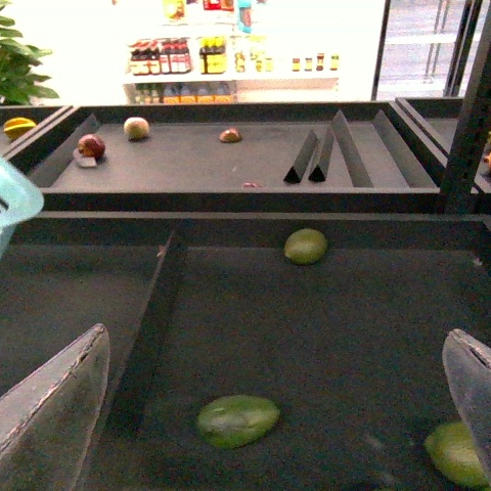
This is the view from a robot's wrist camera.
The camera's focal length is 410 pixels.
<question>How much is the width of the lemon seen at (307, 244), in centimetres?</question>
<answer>8.0cm</answer>
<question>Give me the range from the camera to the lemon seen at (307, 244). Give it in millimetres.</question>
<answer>779mm</answer>
